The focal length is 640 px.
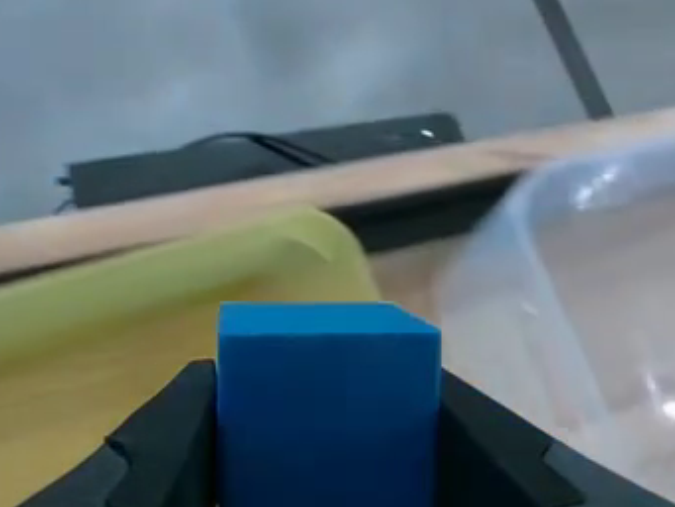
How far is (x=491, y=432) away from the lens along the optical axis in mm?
81

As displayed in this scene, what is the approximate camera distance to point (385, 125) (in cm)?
77.2

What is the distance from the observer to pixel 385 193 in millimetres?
290

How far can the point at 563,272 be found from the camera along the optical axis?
1.032ft

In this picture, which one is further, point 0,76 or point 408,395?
point 0,76

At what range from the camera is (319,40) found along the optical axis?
139.3cm

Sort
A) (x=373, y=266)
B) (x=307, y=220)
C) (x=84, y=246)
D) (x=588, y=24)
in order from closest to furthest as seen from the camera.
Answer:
(x=307, y=220) → (x=84, y=246) → (x=373, y=266) → (x=588, y=24)

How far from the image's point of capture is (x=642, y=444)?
295mm

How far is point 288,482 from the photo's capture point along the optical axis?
84 mm

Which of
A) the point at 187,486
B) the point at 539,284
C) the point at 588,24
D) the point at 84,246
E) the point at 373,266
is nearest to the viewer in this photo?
the point at 187,486

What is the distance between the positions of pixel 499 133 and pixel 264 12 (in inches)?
22.42

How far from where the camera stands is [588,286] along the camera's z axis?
31.6cm

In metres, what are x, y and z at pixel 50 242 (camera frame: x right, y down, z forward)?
(-0.114, -0.005, 0.244)

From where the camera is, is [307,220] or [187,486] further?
[307,220]

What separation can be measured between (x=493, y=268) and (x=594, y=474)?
23.6 centimetres

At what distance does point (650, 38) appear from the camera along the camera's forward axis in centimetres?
170.7

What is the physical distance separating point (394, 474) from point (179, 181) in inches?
23.07

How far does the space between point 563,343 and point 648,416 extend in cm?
4.9

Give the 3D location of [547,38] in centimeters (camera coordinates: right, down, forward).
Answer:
(48.3, -50.2, 159.8)

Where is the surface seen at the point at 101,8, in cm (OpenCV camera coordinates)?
(-47.8, -49.5, 126.5)

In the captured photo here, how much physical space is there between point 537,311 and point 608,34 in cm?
157.4

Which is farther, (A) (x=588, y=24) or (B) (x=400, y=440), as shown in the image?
(A) (x=588, y=24)

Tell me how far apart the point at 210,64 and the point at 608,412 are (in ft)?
3.81
